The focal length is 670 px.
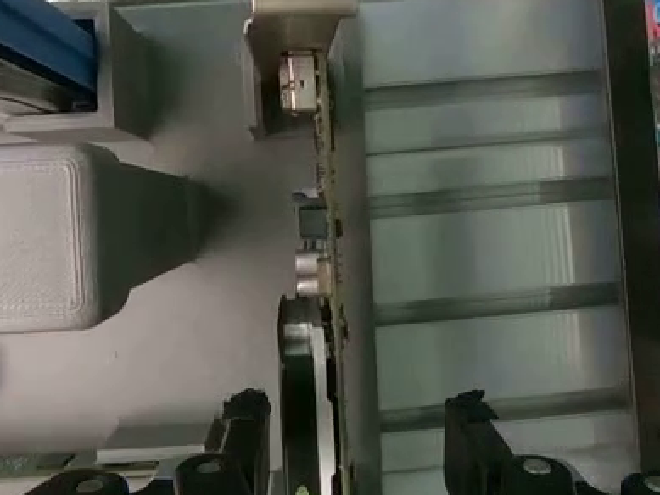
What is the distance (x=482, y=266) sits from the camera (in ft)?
0.818

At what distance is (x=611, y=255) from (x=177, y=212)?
159 millimetres

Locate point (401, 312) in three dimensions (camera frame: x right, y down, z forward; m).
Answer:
(0.026, 0.024, 0.250)

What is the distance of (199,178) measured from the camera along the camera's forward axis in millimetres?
238

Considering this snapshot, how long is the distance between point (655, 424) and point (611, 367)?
2.5 cm

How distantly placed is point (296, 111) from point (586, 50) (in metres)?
0.137

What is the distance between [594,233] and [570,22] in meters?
0.078

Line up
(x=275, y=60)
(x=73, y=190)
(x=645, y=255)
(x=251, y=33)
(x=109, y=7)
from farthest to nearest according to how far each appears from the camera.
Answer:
(x=645, y=255)
(x=109, y=7)
(x=275, y=60)
(x=251, y=33)
(x=73, y=190)

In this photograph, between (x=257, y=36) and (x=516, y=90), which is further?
(x=516, y=90)

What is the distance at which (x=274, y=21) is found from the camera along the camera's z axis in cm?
12.3

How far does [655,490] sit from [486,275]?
0.153m

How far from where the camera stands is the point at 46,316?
3.87 inches

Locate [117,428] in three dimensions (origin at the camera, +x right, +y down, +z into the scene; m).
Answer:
(-0.076, 0.065, 0.242)

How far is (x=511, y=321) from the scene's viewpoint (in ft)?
0.822

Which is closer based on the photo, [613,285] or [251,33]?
[251,33]

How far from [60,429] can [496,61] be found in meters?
0.208

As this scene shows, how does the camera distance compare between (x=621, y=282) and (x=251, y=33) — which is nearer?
(x=251, y=33)

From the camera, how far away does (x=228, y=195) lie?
23.9 cm

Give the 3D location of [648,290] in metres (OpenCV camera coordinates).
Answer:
(0.110, 0.015, 0.232)

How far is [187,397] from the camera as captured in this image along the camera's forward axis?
0.798ft

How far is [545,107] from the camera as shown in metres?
0.245

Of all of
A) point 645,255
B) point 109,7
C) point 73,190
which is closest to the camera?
point 73,190

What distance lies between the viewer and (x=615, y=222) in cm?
24.8
